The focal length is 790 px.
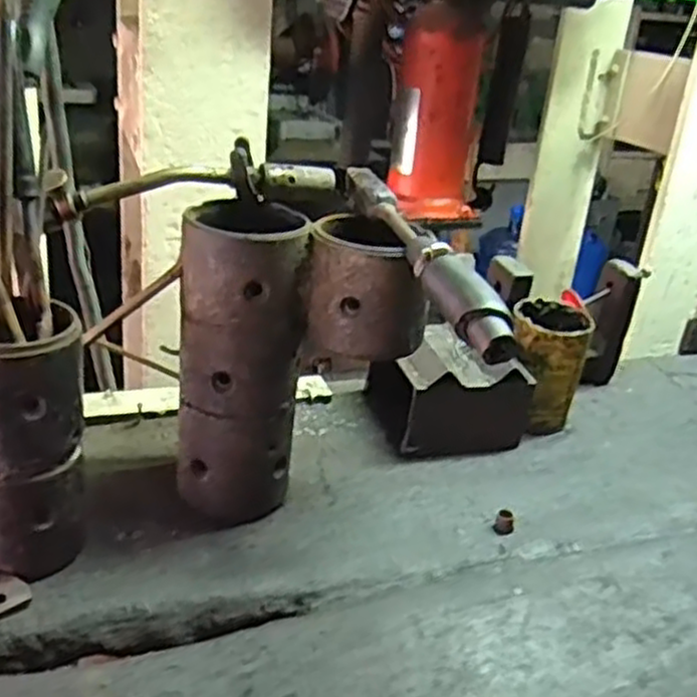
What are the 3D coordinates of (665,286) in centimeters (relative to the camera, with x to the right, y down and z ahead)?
(45.0, -8.8, 113.4)

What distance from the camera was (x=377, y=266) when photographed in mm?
522

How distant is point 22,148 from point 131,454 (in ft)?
0.948

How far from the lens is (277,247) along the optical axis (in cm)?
53.0

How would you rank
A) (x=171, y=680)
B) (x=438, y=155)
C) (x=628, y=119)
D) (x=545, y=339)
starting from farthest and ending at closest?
(x=628, y=119), (x=438, y=155), (x=545, y=339), (x=171, y=680)

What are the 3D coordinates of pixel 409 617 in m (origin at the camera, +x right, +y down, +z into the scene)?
(0.042, 0.186, 0.548)

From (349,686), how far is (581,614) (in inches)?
7.12

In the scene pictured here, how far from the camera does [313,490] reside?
2.161 feet

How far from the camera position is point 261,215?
58.8cm

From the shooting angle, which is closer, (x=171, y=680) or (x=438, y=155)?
(x=171, y=680)

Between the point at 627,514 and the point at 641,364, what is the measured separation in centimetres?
33.2

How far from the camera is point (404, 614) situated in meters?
0.550

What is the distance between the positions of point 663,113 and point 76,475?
40.30 inches

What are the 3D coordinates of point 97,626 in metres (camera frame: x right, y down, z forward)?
(-0.167, 0.185, 0.523)

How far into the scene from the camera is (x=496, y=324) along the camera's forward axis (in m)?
0.415

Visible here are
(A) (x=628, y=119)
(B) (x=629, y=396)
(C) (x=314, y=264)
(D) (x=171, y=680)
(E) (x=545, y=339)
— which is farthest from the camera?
(A) (x=628, y=119)

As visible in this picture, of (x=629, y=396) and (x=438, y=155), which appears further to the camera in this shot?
(x=438, y=155)

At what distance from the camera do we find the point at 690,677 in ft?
1.733

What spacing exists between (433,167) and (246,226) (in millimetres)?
499

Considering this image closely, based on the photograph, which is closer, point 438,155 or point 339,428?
point 339,428

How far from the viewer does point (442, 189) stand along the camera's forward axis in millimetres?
1046

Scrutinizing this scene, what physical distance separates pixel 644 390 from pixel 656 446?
126 mm

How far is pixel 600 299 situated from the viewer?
85.9 centimetres
